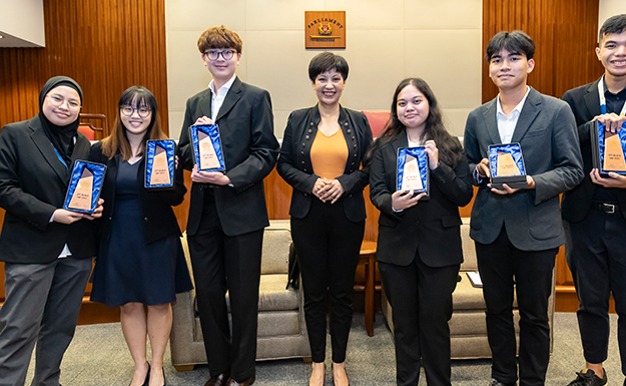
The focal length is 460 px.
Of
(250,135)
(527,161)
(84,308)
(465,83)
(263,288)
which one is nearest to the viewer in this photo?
(527,161)

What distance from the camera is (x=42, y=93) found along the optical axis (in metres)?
2.02

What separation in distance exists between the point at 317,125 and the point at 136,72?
18.0 feet

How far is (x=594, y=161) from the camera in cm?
193

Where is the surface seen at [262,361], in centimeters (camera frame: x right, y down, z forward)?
(-30, 100, 274)

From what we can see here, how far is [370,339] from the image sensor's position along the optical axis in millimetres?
3074

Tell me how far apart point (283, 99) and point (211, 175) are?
4.92 meters

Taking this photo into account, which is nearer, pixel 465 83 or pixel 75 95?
pixel 75 95

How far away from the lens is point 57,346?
2.22 m

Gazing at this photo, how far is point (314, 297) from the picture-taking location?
2279 mm

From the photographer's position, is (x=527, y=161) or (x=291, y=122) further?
(x=291, y=122)

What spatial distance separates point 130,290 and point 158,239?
283 millimetres

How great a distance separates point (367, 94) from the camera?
6.77 meters

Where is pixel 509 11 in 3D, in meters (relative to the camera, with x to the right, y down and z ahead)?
(2.85, -2.62, 6.72)

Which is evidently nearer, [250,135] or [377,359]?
[250,135]

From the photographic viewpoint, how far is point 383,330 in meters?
3.25

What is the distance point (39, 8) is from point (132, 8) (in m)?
1.41

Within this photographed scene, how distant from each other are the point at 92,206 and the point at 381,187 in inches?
48.6

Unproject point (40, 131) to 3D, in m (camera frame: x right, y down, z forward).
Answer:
(-1.18, -0.26, 2.03)

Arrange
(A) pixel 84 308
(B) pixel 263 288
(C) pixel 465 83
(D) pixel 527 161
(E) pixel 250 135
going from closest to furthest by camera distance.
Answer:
(D) pixel 527 161 → (E) pixel 250 135 → (B) pixel 263 288 → (A) pixel 84 308 → (C) pixel 465 83

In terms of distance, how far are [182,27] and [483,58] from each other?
14.3 ft

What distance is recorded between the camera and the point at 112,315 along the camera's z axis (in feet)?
11.5

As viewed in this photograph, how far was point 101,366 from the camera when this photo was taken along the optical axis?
2714 millimetres
